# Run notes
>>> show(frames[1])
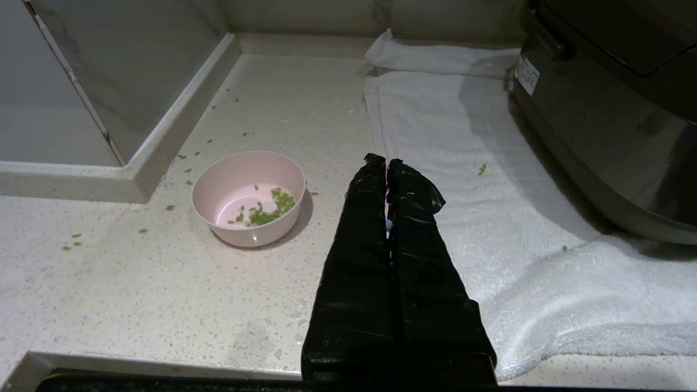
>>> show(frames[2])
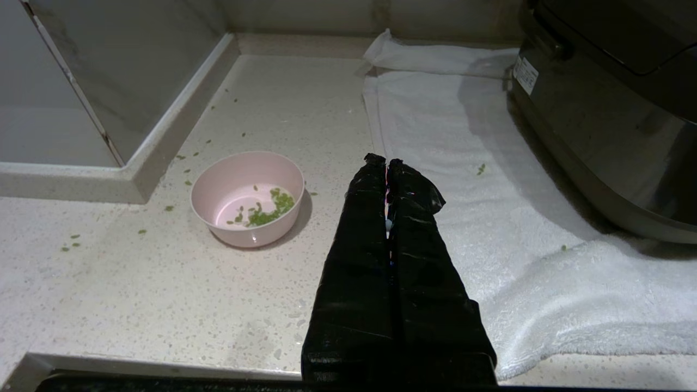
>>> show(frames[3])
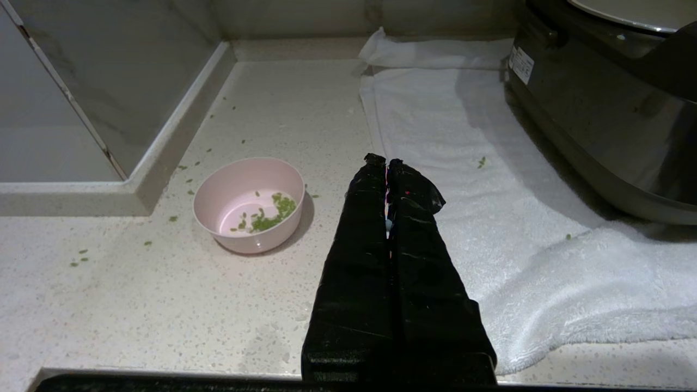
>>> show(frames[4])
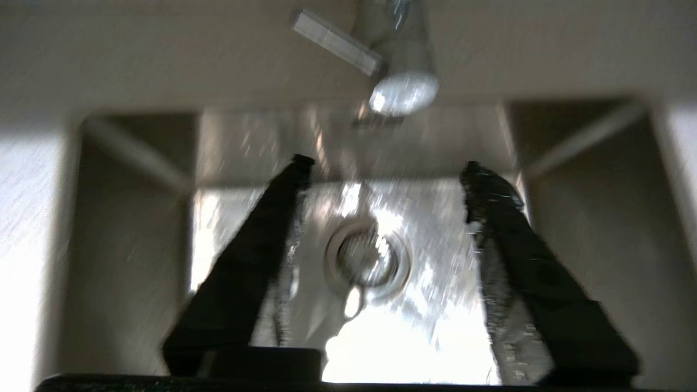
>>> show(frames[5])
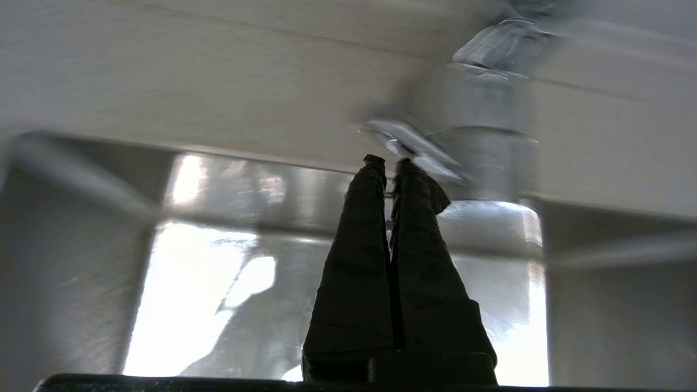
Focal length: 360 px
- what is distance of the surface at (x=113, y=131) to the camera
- Approx. 19.8 centimeters
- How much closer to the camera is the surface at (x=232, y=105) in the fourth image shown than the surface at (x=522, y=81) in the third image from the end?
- 17.8 centimeters
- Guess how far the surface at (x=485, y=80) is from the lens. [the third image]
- Approx. 58.2 centimeters
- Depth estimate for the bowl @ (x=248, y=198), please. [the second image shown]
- Approx. 42.2 centimeters
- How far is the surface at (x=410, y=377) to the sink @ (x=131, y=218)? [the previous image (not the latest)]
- Approx. 36.9 centimeters
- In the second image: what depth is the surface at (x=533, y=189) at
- Approx. 43.5 centimeters
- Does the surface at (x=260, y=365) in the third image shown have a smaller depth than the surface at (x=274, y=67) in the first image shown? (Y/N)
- Y
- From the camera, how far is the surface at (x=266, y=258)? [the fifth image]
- Approx. 39.0 centimeters
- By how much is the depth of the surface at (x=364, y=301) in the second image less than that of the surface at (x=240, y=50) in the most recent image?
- 13.1 centimeters
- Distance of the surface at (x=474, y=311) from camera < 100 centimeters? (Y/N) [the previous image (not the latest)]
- Y
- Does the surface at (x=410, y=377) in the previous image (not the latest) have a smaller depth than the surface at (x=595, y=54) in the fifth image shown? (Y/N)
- N
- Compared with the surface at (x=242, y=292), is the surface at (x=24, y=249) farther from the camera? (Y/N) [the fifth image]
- N
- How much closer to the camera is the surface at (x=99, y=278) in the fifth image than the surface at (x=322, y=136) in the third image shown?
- 20.6 centimeters
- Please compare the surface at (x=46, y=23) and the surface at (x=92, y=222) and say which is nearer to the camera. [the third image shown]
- The surface at (x=46, y=23)
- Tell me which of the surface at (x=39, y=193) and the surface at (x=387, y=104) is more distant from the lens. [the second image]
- The surface at (x=387, y=104)
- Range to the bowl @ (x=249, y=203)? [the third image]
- Approx. 42.7 centimeters
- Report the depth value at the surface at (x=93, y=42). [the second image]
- Approx. 34.6 centimeters
